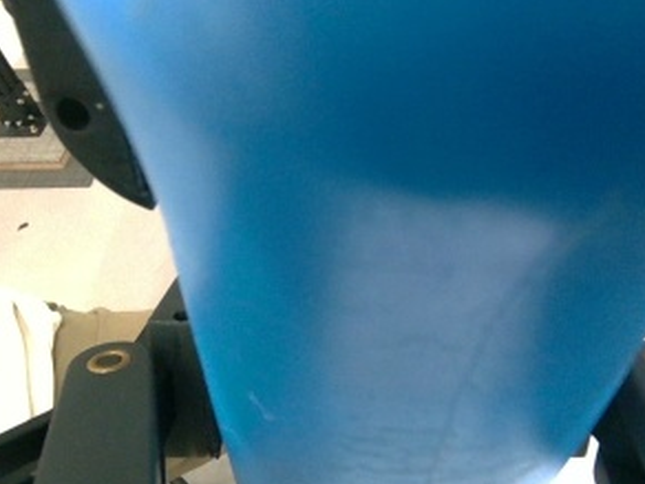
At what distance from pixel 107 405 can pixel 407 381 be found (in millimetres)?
42

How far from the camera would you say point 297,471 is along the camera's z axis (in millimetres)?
73

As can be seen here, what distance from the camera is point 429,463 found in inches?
2.69

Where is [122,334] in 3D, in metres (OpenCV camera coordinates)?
(-0.176, 0.082, 0.417)

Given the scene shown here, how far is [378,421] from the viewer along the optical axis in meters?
0.062

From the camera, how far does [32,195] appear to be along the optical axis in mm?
1295

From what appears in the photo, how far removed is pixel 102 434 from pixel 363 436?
0.034 m

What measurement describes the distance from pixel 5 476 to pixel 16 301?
0.419m

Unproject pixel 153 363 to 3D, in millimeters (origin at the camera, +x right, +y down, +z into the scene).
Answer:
(-29, 21, 83)

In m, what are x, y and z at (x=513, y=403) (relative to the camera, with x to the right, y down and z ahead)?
(0.024, 0.020, 0.060)

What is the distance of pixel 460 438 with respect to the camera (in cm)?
6.4

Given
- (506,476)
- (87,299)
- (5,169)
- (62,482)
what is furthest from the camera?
(5,169)

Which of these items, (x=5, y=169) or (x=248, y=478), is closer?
(x=248, y=478)

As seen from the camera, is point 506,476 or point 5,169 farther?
point 5,169

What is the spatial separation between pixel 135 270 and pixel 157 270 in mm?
54

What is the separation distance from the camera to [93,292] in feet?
3.539

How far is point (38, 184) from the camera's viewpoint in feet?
4.338

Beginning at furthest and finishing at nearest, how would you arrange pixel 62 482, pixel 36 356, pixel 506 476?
1. pixel 36 356
2. pixel 506 476
3. pixel 62 482

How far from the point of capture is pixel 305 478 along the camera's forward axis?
74 millimetres

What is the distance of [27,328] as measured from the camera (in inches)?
15.58

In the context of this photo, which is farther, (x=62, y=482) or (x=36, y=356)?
(x=36, y=356)
